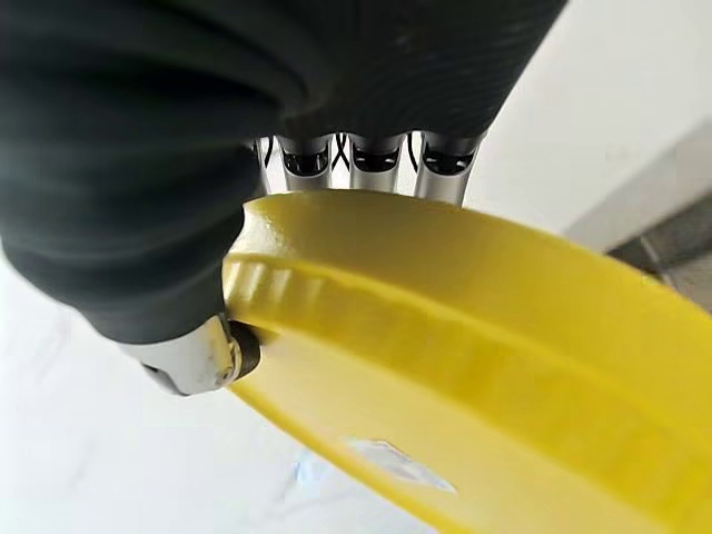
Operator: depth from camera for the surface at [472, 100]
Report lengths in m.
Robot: ~0.074 m.
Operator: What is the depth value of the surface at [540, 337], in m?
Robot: ~0.060 m.
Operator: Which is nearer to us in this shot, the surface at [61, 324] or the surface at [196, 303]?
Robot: The surface at [196, 303].
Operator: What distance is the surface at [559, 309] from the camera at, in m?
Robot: ~0.062 m.
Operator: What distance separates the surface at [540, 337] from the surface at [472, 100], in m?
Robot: ~0.050 m.
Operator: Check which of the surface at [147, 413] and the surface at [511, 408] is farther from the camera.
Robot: The surface at [147, 413].
